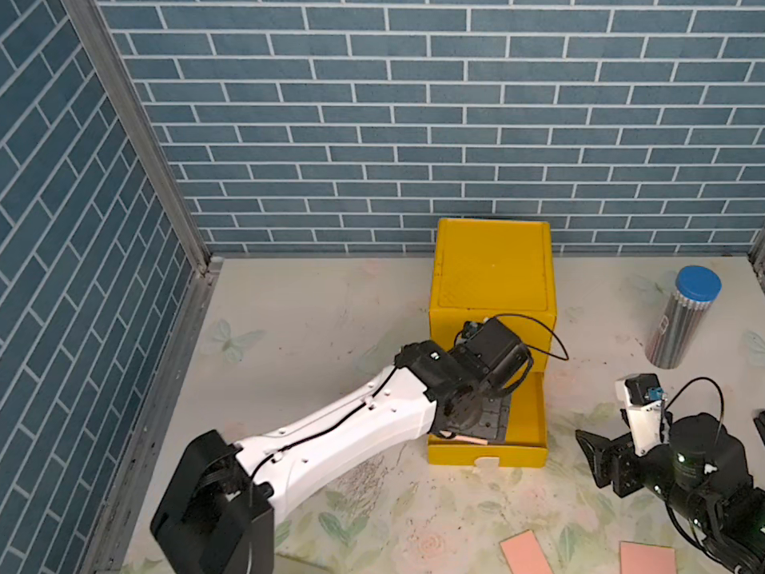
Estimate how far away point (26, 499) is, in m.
0.77
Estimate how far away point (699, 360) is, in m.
1.08
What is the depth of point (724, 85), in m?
0.98
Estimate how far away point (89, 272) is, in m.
0.90
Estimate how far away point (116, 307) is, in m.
0.98
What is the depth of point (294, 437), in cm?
48.8
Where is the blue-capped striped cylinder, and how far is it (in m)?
(676, 328), 0.982 m
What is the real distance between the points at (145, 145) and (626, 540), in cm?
102.9
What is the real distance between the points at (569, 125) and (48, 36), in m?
0.80
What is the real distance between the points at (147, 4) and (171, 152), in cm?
26.4
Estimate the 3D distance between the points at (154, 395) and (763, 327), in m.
1.15
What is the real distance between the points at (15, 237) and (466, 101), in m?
0.68
